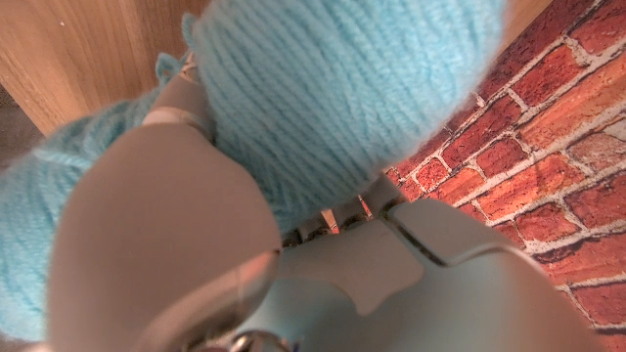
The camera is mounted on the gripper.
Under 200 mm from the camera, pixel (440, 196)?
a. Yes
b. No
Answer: b.
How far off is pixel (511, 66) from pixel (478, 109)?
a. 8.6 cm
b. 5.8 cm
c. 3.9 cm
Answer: a.
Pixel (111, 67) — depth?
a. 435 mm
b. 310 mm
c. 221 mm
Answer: c.
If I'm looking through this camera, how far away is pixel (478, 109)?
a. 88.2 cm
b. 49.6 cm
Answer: b.
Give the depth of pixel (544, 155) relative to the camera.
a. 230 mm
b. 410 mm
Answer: b.
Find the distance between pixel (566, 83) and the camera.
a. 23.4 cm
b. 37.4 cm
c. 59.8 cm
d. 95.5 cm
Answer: b.
